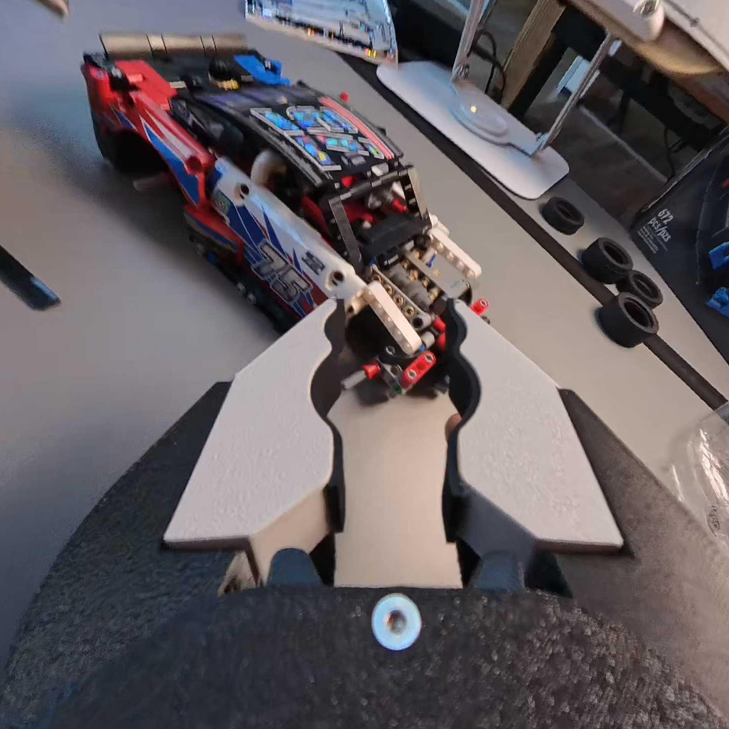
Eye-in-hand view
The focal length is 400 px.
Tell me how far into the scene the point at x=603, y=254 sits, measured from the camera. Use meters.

~0.344m.

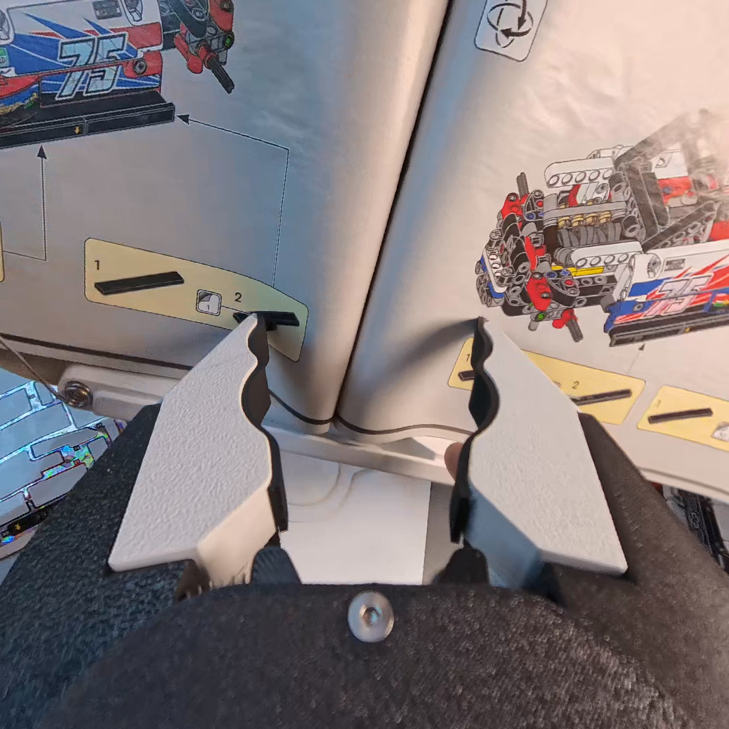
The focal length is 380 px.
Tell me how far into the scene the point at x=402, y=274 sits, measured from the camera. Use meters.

~0.134m.

